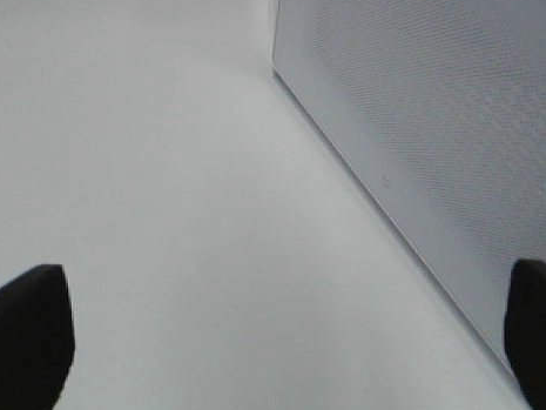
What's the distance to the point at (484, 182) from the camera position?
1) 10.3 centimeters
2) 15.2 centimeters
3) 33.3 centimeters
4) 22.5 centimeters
3
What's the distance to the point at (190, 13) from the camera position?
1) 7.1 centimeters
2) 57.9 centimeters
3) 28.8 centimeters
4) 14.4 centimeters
2
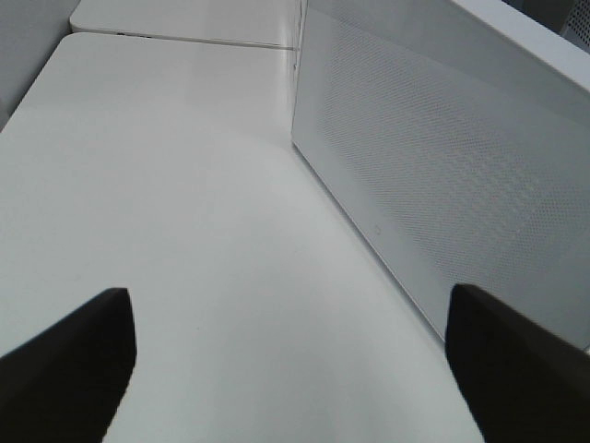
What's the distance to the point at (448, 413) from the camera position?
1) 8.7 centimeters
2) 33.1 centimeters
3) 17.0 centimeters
2
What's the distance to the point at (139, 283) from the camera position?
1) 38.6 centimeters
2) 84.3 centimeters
1
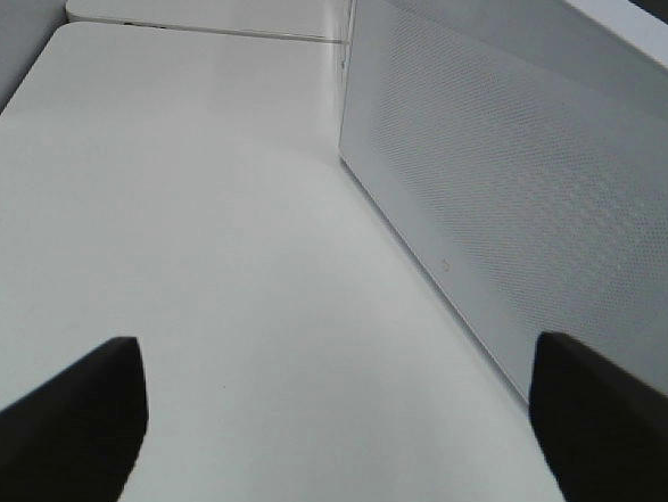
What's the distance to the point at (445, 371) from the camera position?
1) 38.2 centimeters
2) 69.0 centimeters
1
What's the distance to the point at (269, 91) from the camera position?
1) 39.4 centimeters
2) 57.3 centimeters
2
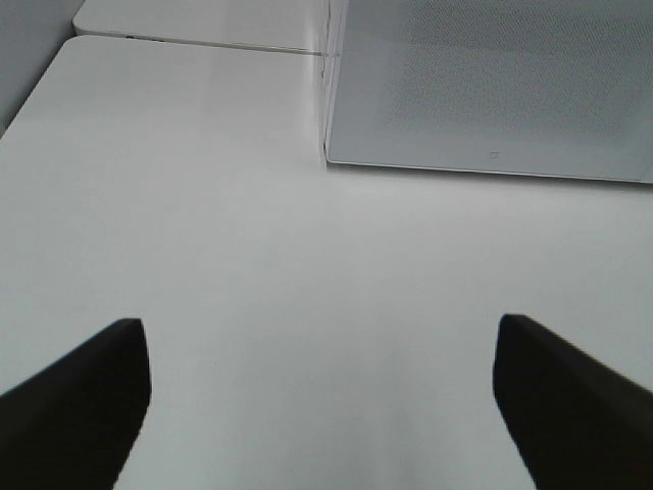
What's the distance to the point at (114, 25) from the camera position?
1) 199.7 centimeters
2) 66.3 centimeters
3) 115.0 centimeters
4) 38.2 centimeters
2
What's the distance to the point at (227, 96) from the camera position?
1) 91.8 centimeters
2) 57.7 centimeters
2
